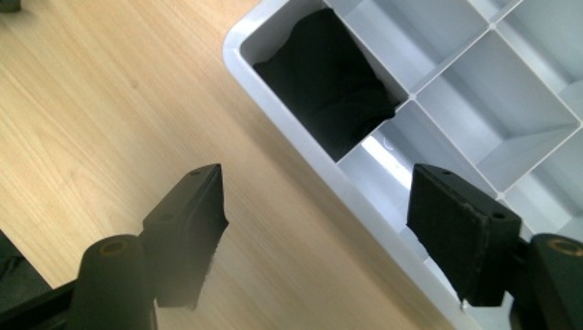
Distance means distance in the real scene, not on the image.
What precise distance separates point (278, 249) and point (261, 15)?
0.512 feet

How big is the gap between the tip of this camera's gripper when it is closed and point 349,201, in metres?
0.034

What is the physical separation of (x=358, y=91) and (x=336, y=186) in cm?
6.4

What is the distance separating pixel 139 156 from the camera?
0.736 feet

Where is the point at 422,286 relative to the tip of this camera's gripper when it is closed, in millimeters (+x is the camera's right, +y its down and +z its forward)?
(53, 50, 26)

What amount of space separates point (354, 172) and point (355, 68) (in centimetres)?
7.8

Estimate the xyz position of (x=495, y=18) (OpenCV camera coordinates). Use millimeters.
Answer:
(119, -85, 172)

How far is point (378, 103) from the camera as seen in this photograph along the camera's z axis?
0.160 metres

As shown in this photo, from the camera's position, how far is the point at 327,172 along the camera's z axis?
139 mm

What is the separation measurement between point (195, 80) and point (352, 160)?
13.1 cm

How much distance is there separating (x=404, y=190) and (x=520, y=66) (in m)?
0.101

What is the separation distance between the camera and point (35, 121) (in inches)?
8.91

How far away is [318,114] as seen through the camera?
0.169 metres

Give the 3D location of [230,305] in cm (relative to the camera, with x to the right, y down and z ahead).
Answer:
(-4.5, 10.6, 22.3)

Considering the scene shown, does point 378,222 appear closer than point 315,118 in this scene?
Yes

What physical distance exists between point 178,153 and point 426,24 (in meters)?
0.199

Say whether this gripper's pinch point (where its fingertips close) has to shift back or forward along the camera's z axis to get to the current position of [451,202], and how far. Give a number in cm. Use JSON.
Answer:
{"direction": "back", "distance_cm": 3.5}

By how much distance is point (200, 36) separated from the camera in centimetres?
22.3

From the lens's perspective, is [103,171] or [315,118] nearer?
[315,118]

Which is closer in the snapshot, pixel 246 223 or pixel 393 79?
pixel 393 79

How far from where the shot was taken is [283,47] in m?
0.178

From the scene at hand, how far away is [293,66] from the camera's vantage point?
17.3 centimetres

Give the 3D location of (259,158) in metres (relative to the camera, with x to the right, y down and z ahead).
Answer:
(-0.024, -0.004, 0.222)

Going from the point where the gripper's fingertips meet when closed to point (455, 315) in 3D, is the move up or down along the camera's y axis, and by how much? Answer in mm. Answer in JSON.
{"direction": "down", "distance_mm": 64}

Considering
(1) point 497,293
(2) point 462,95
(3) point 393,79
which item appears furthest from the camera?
(2) point 462,95

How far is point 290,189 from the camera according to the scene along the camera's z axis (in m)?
0.221

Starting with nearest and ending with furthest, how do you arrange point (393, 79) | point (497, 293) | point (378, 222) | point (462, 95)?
1. point (497, 293)
2. point (378, 222)
3. point (393, 79)
4. point (462, 95)
